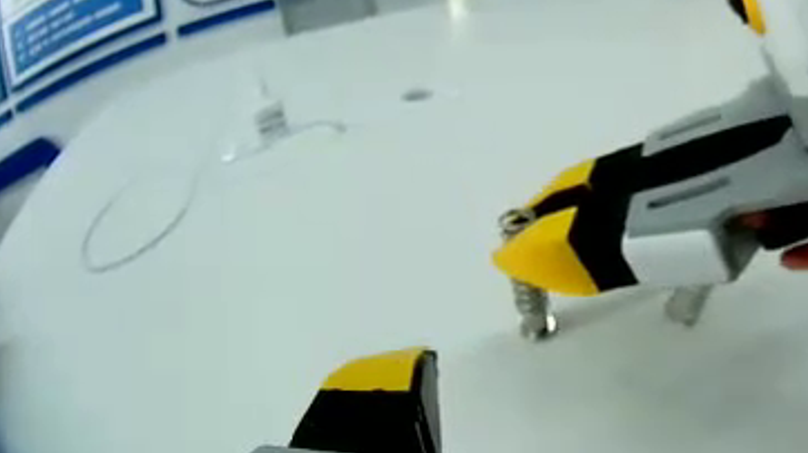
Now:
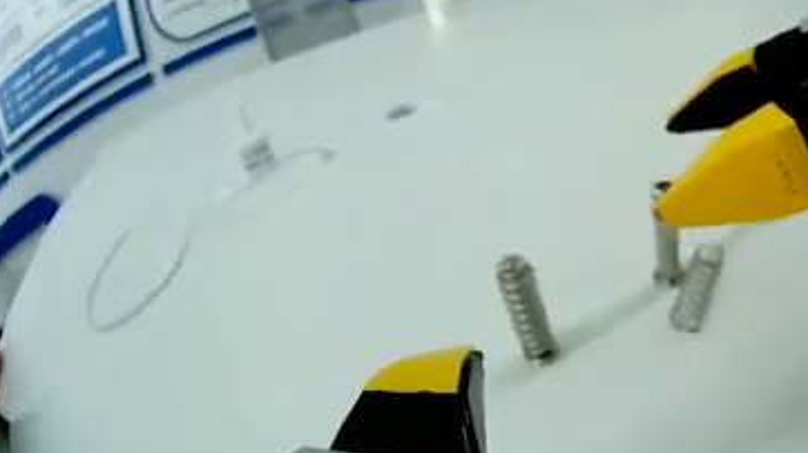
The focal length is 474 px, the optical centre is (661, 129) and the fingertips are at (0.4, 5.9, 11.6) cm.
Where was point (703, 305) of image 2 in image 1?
[699, 299]
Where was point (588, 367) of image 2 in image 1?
[583, 351]
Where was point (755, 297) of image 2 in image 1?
[751, 297]
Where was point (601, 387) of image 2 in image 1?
[596, 372]
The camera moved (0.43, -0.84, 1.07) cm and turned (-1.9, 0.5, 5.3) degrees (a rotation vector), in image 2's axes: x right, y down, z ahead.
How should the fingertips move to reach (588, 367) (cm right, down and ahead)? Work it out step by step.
Same point in image 1: (583, 351)
Lens distortion: too large to triangulate
Depth by eye ≈ 19.1 cm
Right of the camera ≈ -3.3 cm
Down from the camera ≈ 10.6 cm
From the fingertips = (right, down, depth) - fingertips = (-3.3, 10.6, 19.1) - (0.4, 5.9, 11.6) = (-3.7, 4.7, 7.5) cm
Is that point where the fingertips would close? no
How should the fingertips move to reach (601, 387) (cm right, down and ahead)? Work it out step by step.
Same point in image 1: (596, 372)
Lens distortion: too large to triangulate
Depth by eye ≈ 18.1 cm
Right of the camera ≈ -2.6 cm
Down from the camera ≈ 11.1 cm
From the fingertips = (right, down, depth) - fingertips = (-2.6, 11.1, 18.1) - (0.4, 5.9, 11.6) = (-3.0, 5.2, 6.5) cm
Is that point where the fingertips would close? no
